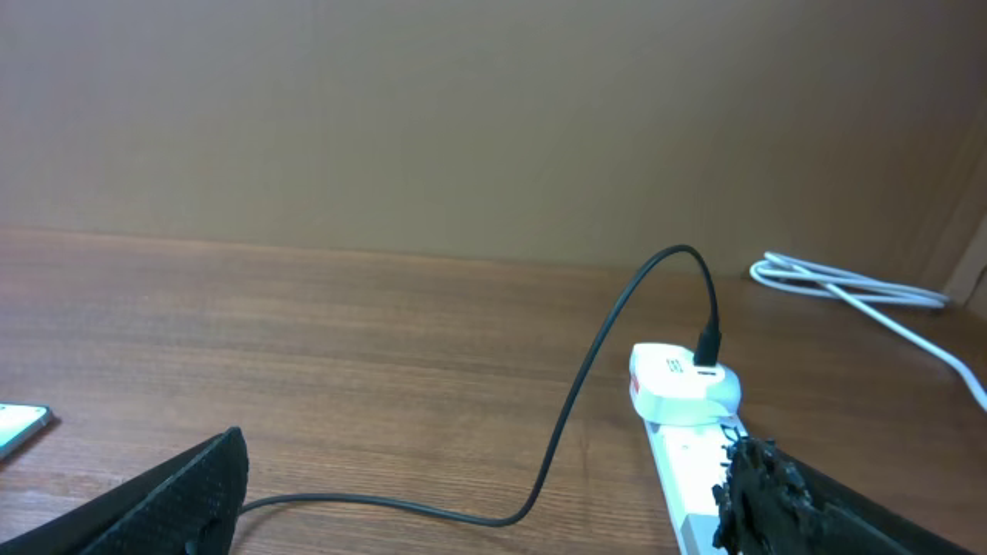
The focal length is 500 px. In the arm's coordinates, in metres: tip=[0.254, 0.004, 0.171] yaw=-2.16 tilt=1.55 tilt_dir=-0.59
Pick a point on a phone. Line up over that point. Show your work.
Phone: at (25, 418)
Going straight down, the gripper lands: below the picture
Gap right in the picture ≈ -0.302 m
Gap up in the picture ≈ 0.188 m
Picture right, in the arm's axes = (cos(yaw), sin(yaw)) = (cos(-2.16), sin(-2.16)) = (-0.556, -0.831)
Picture up, in the arm's axes = (-sin(yaw), cos(yaw)) = (0.831, -0.556)
Move = gap right × picture right + gap up × picture up = -0.302 × (-0.556, -0.831) + 0.188 × (0.831, -0.556) = (0.324, 0.146) m
Target = tip + move = (0.254, 0.004) + (0.324, 0.146) = (0.578, 0.150) m
Length of the move = √(0.324² + 0.146²) = 0.355 m
Lined up before the move (within 0.02 m)? 0.355 ≥ 0.02, so no
